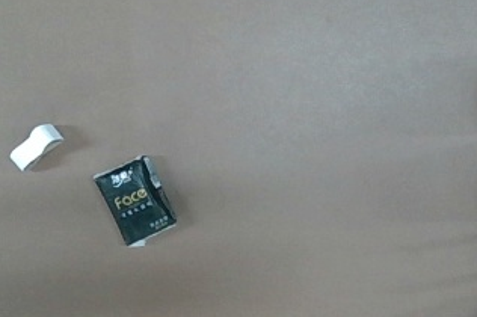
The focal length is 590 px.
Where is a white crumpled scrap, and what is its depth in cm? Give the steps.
Position in the image: (35, 145)
Opposite edges: (14, 162), (57, 128)
Apparent span = sqrt((57 - 14)^2 + (162 - 128)^2) = 55 px
Physical span: about 5.4 cm
Distance = focal length * physical span / apparent span = 590 * 5.4 / 55 = 57.9 cm
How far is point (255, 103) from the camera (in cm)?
56.6
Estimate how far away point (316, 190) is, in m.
0.576
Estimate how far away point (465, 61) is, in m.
0.556
